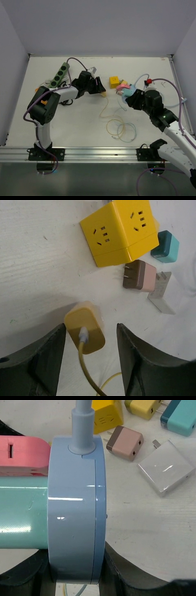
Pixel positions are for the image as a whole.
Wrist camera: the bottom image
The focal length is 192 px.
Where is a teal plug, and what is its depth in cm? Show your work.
Position in the image: (8, 516)
Edge pixels: (10, 547), (10, 477)
Size in the image = 547 - 477 = 70 px
True size: about 3.9 cm
Depth = focal length * true size / size in the image = 192 * 3.9 / 70 = 10.7 cm
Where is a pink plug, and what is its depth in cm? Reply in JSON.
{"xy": [0, 456], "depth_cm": 10.1}
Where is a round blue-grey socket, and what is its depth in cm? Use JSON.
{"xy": [76, 507], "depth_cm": 8.8}
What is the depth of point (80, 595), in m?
0.332
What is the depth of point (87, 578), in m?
0.106
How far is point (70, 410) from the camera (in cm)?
37.7
